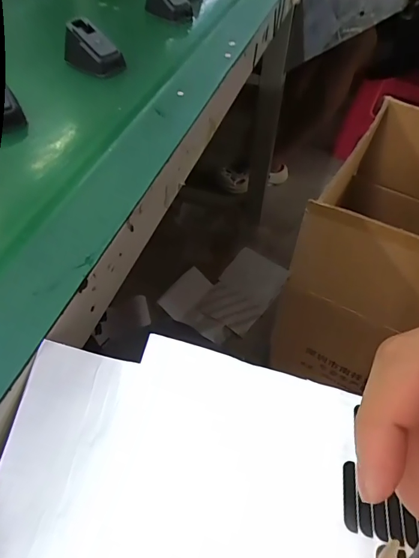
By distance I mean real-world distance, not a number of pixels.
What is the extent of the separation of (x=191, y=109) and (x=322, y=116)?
3.917 ft

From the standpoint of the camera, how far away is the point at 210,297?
114.0 cm

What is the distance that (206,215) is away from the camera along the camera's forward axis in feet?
4.362

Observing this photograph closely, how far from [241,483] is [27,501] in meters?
0.119

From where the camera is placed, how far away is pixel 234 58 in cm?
50.0

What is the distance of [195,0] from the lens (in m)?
0.646

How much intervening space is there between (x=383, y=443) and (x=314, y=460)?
5.78 inches

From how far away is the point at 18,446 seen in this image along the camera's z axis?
0.219 meters

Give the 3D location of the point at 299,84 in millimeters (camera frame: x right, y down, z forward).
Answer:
(291, -625, 1283)

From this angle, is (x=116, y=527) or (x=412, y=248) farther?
(x=412, y=248)

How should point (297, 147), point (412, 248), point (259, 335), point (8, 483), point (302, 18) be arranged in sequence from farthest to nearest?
point (297, 147) → point (259, 335) → point (302, 18) → point (412, 248) → point (8, 483)

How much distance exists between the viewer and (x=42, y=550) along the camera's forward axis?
0.208m

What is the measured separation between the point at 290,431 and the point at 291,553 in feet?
0.212

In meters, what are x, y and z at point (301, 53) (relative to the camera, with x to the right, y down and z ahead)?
(0.198, -0.488, 0.862)

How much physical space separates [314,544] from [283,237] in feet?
3.894

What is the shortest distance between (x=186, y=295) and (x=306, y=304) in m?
0.495

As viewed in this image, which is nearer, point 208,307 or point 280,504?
point 280,504

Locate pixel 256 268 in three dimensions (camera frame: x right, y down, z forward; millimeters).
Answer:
(141, -31, 1195)

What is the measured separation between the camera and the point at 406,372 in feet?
0.374

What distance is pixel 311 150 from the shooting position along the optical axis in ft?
5.450

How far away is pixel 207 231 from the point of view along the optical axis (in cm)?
134.1

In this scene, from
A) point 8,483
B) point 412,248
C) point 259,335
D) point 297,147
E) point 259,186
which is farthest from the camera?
point 297,147

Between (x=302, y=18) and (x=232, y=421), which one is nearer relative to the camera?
(x=232, y=421)
